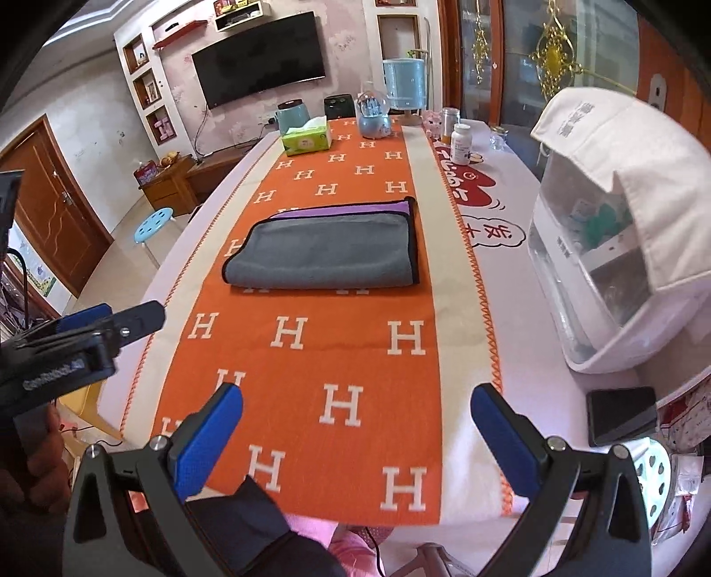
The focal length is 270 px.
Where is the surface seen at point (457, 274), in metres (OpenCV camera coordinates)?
(0.145, -0.043, 0.372)

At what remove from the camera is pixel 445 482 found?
21.9 centimetres

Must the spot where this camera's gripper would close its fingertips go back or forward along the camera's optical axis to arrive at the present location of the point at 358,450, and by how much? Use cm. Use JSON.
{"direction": "forward", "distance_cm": 12.4}

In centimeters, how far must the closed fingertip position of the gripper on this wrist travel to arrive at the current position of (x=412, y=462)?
17.3

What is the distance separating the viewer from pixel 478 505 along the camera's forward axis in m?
0.20

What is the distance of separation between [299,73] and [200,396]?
7.694 ft

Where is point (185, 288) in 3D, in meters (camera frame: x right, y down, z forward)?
(-0.315, -0.030, 0.430)

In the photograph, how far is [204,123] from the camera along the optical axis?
1877 mm

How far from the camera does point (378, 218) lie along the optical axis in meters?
0.45

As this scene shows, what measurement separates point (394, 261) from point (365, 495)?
0.956 ft

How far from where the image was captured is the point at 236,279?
39.4 centimetres

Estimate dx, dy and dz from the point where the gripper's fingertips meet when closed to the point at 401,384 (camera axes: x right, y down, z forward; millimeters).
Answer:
(48, 52, 161)

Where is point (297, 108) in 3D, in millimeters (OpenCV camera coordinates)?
(-198, -663, 727)

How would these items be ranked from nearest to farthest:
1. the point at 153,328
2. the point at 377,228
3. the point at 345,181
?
1. the point at 153,328
2. the point at 377,228
3. the point at 345,181

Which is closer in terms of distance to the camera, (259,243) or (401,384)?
(401,384)

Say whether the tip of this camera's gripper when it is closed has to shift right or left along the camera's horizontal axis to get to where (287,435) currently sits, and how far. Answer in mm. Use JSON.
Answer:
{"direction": "left", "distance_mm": 77}

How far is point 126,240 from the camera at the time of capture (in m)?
2.21

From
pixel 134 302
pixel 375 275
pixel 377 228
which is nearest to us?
pixel 375 275

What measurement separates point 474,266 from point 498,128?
1.863ft

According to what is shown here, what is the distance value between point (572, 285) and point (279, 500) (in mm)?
393

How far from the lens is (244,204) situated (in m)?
0.57

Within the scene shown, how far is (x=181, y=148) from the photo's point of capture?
197.8 cm

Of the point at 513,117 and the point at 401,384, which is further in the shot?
the point at 513,117

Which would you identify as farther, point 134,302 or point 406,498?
point 134,302

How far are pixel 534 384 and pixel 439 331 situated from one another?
140 mm

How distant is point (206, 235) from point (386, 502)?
59.1 centimetres

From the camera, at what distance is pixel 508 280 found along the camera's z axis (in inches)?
14.06
